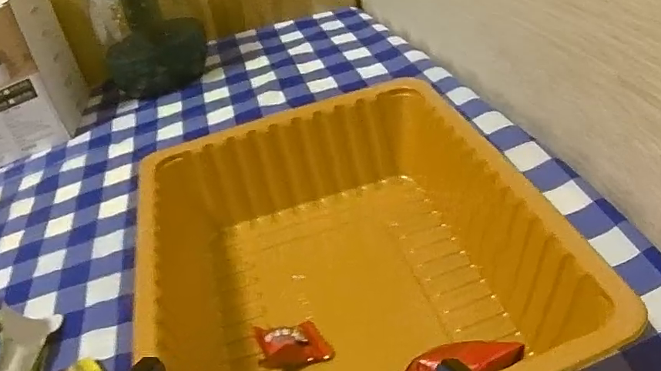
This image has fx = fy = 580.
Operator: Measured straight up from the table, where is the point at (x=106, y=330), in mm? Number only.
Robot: 0
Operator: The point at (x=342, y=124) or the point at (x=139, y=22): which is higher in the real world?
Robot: point at (x=139, y=22)
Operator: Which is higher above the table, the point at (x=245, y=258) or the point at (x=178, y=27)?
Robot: point at (x=178, y=27)
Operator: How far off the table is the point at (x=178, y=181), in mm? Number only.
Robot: 46
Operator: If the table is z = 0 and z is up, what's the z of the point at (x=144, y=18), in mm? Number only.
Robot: 101
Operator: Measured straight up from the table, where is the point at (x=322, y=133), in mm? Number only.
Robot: 46
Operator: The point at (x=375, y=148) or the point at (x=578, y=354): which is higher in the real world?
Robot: point at (x=578, y=354)
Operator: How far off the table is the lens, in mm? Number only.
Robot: 249
